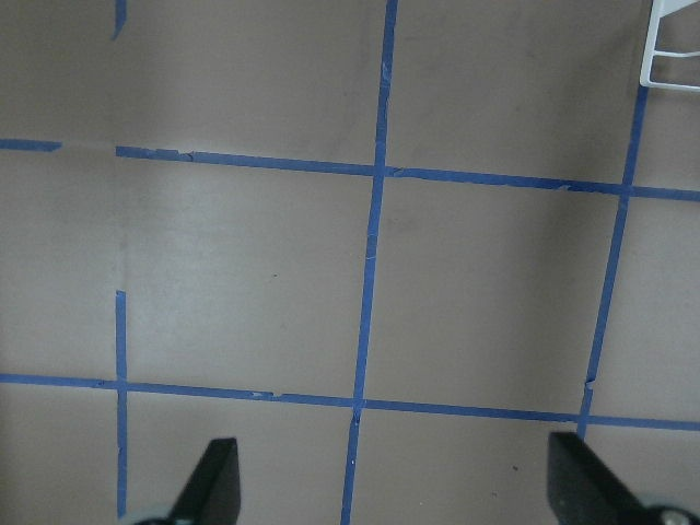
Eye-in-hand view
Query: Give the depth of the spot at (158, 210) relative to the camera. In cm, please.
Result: It's 49.3 centimetres away.
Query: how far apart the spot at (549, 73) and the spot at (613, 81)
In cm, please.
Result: Just about 5.9 centimetres.
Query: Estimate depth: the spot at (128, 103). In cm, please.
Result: That's 47.3 centimetres.
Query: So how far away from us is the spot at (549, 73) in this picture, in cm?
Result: It's roughly 46.6 centimetres from the lens.
